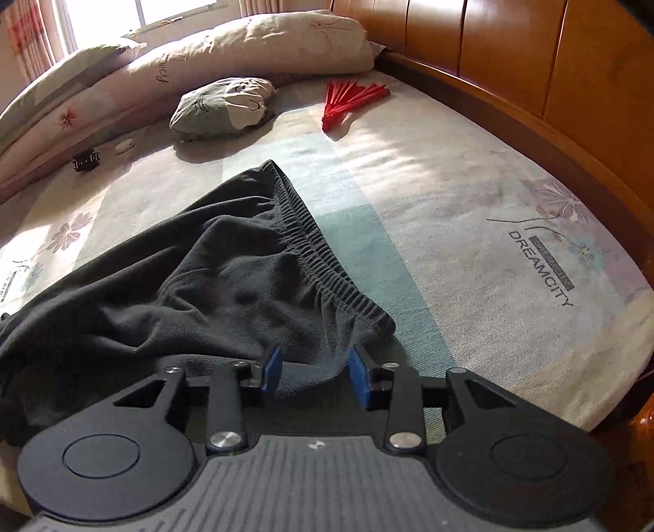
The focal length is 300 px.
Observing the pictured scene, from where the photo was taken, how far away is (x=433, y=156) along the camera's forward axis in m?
0.397

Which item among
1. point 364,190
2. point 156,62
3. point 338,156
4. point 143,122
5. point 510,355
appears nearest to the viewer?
point 510,355

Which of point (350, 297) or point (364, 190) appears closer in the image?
point (350, 297)

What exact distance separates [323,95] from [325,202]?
1.486 feet

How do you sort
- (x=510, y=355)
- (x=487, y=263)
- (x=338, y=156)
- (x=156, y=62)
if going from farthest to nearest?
(x=156, y=62) → (x=338, y=156) → (x=487, y=263) → (x=510, y=355)

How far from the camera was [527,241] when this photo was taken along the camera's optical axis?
268 millimetres

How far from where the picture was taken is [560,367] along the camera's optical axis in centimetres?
18.2

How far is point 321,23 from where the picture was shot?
639 mm

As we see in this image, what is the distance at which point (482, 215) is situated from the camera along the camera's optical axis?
30.2 cm

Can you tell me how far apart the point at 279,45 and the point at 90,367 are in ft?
2.694

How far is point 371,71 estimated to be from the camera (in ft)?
2.525

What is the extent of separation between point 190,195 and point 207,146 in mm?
166

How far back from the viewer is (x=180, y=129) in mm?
508

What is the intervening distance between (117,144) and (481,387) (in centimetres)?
92.8

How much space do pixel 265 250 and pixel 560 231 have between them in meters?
0.341

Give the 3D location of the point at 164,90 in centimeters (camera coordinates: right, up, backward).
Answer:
(-40.7, 51.2, -62.3)

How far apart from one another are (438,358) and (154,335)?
0.722 feet

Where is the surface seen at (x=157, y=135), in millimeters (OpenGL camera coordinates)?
(-389, 358, -614)

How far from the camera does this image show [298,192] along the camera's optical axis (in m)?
0.370

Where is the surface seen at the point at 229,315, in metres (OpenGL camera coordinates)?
(-0.073, -0.028, -0.247)

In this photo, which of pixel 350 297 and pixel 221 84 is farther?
pixel 221 84

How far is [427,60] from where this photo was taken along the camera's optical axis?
1.949 ft

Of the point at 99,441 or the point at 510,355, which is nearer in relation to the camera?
the point at 99,441
